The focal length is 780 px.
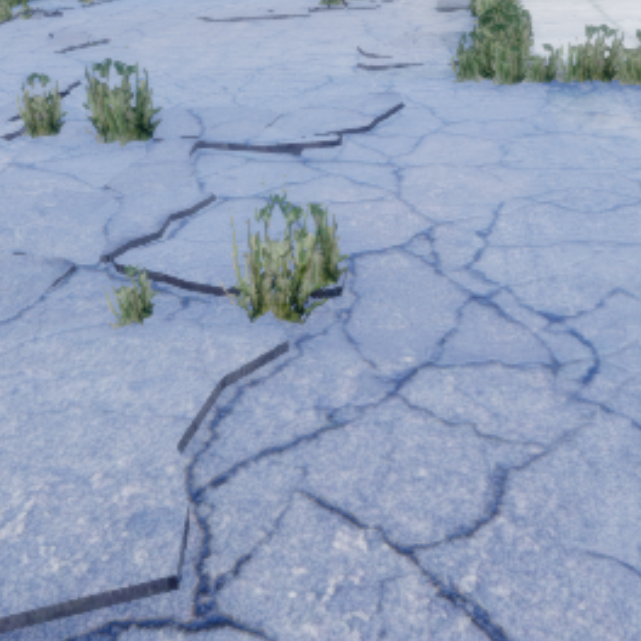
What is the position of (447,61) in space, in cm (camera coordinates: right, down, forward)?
(114, -236, 718)

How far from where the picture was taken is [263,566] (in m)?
1.83

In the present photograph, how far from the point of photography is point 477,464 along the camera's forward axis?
215cm

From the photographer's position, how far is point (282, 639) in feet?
5.41

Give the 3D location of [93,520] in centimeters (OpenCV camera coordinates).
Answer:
(-55, 48, 184)

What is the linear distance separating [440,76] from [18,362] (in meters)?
5.07

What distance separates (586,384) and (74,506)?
5.17 feet

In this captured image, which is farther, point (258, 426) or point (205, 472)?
point (258, 426)

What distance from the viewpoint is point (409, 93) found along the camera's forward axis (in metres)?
6.19

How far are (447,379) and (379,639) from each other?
3.41ft

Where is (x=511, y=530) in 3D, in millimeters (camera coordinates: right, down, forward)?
(457, 512, 1929)

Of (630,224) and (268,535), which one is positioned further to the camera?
(630,224)

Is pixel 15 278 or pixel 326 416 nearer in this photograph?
pixel 326 416

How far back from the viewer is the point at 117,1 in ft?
45.4

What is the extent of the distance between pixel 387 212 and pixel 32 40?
7.94 m

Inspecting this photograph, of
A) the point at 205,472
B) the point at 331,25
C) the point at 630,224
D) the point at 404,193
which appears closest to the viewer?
the point at 205,472

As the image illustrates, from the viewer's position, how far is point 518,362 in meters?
2.61

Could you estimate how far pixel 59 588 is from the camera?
5.36ft

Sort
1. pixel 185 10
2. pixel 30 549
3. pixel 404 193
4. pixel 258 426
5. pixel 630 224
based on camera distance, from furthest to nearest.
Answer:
pixel 185 10
pixel 404 193
pixel 630 224
pixel 258 426
pixel 30 549

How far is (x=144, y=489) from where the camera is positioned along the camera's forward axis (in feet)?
6.36

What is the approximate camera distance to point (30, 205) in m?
4.04

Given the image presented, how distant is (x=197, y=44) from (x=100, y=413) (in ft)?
24.5

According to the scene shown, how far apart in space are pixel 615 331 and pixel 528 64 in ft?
14.2
